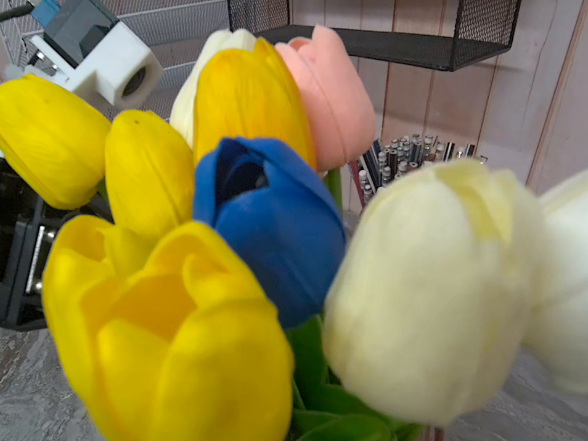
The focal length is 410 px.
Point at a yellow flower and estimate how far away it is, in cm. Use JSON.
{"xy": [46, 130], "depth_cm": 13.6}
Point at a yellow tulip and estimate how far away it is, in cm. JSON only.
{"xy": [248, 91], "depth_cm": 10.6}
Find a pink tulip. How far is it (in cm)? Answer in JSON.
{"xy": [317, 60], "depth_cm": 12.9}
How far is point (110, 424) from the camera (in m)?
0.067
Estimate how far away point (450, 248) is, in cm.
6.0
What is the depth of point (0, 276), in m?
0.169
